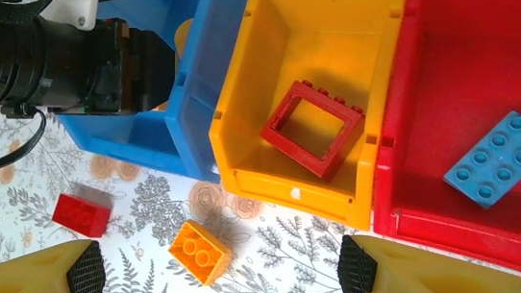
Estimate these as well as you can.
Is the red brick seen at <81, 214> on the right-hand or left-hand side of the blue flat lego seen at <487, 160> in this picture?
Left.
Which direction, right or left, takes the gripper closer to the red frame lego seen at <312, 127>?
Right.
If you compare how far the red container seen at <444, 55> and the orange lego seen at <202, 251> are from the gripper's fingertips, which one is farther?
The red container.
Moving the red brick seen at <81, 214> toward the red container seen at <444, 55>: up or down, as seen in the picture?
Up.
Which way, left or right, should the yellow-orange container seen at <310, 26> be dragged across the image to reach the blue flat lego seen at <487, 160>?
Right.
